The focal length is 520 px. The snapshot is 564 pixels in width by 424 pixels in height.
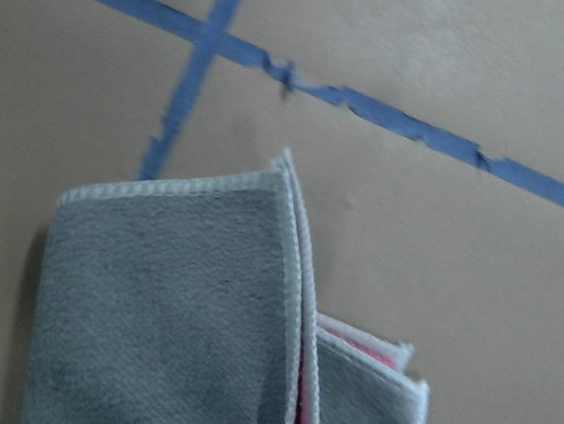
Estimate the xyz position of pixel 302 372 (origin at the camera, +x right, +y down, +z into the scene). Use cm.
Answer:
(0.7, 5.3, 17.3)

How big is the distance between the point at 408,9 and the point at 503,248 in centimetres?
11.6

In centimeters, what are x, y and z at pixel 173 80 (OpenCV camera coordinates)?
(-4.5, -5.5, 21.7)

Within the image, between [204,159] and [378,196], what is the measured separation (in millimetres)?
77

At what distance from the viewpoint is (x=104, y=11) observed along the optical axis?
8.45 inches

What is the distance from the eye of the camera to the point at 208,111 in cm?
21.9

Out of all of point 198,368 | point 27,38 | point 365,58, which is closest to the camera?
point 198,368

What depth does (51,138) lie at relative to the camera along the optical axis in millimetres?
207

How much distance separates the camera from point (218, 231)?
0.20m

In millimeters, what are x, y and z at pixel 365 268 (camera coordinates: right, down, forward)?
(36, 24, 225)

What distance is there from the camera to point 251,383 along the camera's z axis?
0.18 meters

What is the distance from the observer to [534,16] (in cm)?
24.8

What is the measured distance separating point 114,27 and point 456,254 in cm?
17.5

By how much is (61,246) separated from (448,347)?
165 millimetres

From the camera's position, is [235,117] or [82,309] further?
[235,117]

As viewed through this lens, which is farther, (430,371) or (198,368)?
(430,371)

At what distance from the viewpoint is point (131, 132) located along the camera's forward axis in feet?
0.70

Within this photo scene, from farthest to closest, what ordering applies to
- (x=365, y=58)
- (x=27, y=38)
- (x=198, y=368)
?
(x=365, y=58)
(x=27, y=38)
(x=198, y=368)

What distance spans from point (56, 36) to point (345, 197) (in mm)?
135

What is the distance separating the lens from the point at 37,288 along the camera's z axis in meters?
0.20

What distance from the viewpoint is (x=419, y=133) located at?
0.23 m

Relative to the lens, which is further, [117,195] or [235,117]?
[235,117]

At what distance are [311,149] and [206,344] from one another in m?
0.09
